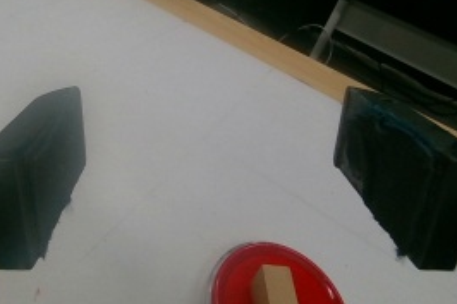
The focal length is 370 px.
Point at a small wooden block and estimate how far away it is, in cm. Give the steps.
Pixel: (274, 285)
Edge pixels: (253, 285), (292, 285)
Apparent size = 292 - 253 = 39 px
True size ~ 2.0 cm
Depth = focal length * true size / apparent size = 370 * 2.0 / 39 = 19.0 cm
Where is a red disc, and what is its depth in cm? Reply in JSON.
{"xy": [239, 280], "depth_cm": 20.3}
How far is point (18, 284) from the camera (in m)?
0.193
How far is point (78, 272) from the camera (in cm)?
20.4
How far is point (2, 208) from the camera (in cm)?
6.5
